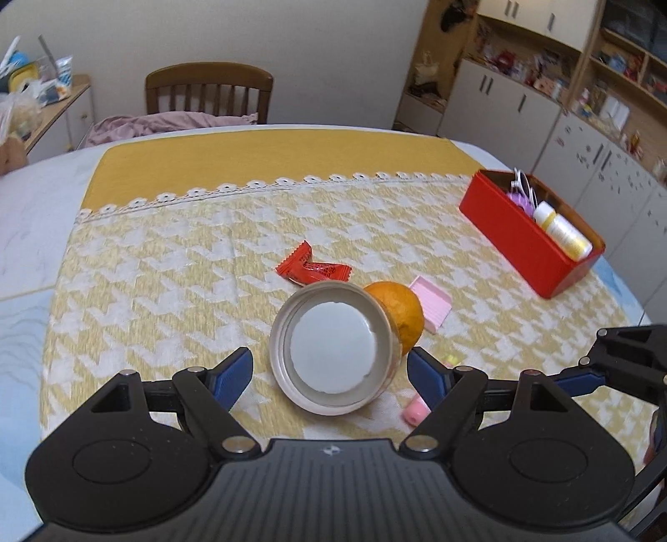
**In this photo, does the red box at (521,242) lie less than 8 inches from the point the shot was taken from? Return a boolean.**
False

**In this photo, does the round lid at (334,350) lie less than 13 inches from the point the shot was taken from? Return a boolean.**
True

**In this photo, does point (278,181) lie less than 30 inches from the point the shot was taken from? Return a boolean.**
True

**In this photo, does point (555,177) lie less than 140 inches from the point the shot was taken from? Return a boolean.**
True

**In this photo, does point (331,181) lie less than 6 inches from the point the shot was taken from? Return a boolean.**
False

**In this photo, does point (469,172) lie less than 10 inches from the point the shot was taken from? Return a boolean.**
False

